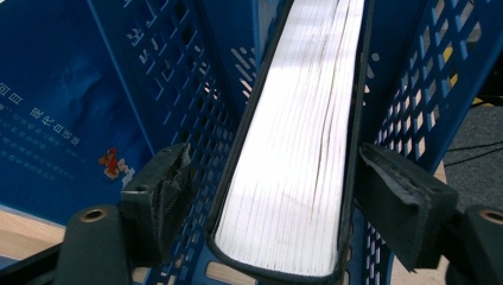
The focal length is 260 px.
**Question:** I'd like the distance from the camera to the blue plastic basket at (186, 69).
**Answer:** roughly 205 mm

